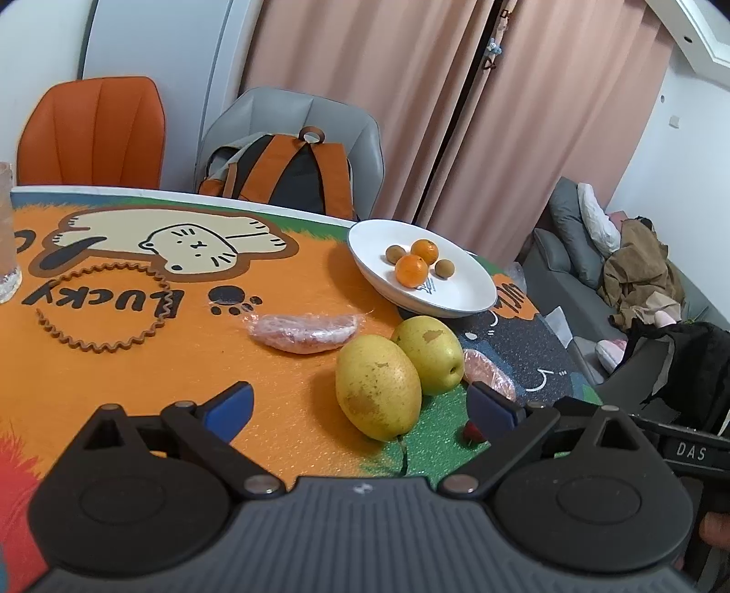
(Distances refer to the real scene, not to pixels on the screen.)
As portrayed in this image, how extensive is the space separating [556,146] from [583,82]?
457mm

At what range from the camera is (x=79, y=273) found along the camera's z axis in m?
0.257

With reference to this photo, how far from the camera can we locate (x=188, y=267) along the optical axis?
1.071 ft

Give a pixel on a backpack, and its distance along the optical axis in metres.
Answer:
(292, 174), 0.704 metres

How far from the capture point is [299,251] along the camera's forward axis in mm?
420

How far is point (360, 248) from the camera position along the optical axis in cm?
41.6

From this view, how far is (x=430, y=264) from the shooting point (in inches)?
18.28

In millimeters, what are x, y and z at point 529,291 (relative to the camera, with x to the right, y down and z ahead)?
(1034, -79, 1897)

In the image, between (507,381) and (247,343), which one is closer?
(247,343)

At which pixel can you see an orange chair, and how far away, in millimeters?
(91, 132), 651 millimeters

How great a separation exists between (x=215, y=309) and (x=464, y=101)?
1.596 m

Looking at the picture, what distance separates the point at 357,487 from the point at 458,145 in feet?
5.570

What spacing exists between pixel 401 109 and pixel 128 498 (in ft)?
5.335

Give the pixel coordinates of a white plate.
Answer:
[456,301]

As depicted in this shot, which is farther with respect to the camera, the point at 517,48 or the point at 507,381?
the point at 517,48

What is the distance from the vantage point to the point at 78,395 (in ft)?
0.576

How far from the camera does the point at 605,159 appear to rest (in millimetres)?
1693

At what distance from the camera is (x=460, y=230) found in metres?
1.815

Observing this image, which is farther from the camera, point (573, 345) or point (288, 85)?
point (288, 85)

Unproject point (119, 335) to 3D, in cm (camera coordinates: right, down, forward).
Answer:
(-20.1, 2.6, 23.1)
